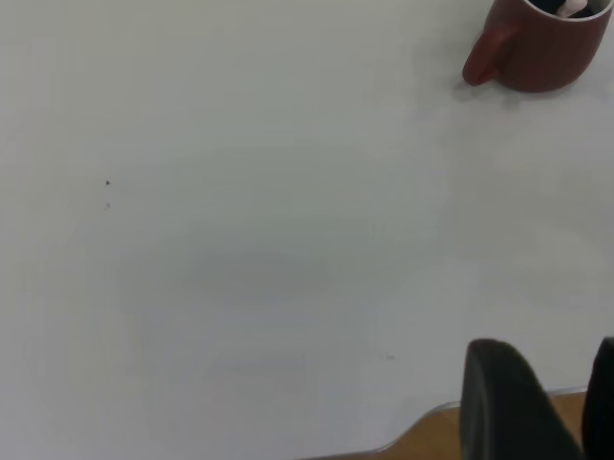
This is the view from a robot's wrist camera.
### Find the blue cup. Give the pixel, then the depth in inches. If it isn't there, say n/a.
n/a

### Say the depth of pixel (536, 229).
20.2 in.

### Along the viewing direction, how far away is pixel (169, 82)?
22.7 in.

